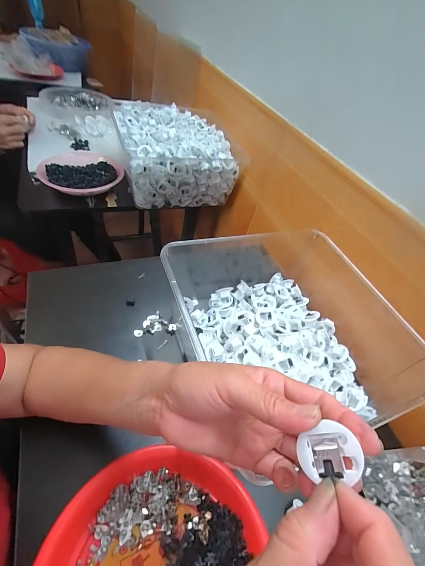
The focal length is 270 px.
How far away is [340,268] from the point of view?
49.5cm

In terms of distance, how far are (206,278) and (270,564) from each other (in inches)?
17.75

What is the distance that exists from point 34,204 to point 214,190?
1.383 feet

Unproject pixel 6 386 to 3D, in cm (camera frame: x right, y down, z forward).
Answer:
(-21.4, 10.8, 27.6)

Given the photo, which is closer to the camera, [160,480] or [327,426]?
[327,426]

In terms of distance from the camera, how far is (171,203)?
26.96 inches

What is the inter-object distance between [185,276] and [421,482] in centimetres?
46.1

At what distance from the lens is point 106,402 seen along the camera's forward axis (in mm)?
230

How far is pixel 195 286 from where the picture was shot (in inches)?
20.90

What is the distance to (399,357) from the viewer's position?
1.391ft

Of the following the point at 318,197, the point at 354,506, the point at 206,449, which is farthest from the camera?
the point at 318,197

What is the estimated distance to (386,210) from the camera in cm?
38.1

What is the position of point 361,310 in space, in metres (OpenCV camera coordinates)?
(0.272, 0.051, 0.487)

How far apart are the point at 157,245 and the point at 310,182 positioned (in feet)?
1.731

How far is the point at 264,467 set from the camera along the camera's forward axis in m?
0.193

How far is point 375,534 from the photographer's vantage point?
103mm

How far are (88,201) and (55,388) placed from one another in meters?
0.498

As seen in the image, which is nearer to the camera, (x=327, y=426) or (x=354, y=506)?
(x=354, y=506)

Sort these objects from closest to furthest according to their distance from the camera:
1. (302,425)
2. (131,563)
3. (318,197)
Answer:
(302,425) → (131,563) → (318,197)

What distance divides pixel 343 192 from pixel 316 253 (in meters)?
0.115

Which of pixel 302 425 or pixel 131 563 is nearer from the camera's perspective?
pixel 302 425

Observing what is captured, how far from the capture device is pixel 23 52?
96.8 centimetres

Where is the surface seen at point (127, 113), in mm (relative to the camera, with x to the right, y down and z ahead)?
(-205, -410, 645)
